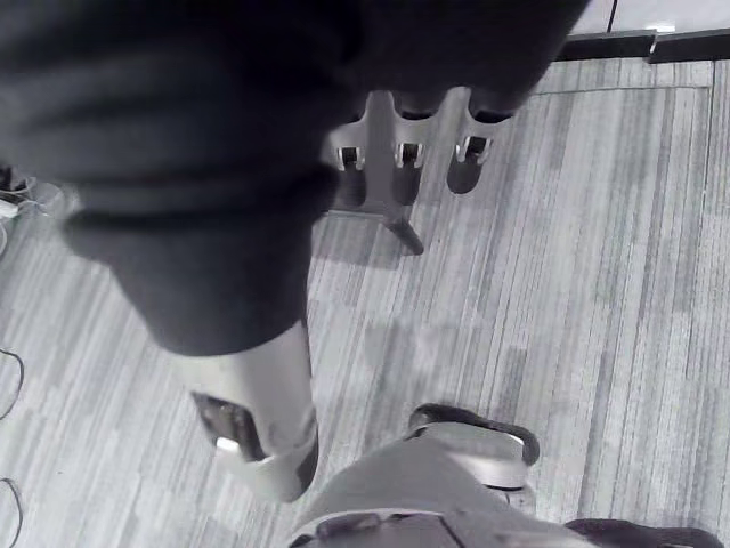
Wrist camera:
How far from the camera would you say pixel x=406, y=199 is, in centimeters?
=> 21.1 centimeters
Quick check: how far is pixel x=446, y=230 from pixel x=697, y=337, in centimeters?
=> 44.4 centimeters
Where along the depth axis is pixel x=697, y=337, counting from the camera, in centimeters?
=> 53.4 centimeters
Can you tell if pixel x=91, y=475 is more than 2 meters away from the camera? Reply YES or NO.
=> NO
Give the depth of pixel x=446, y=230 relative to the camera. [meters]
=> 0.732 meters
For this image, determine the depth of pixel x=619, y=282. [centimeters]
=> 59.5 centimeters
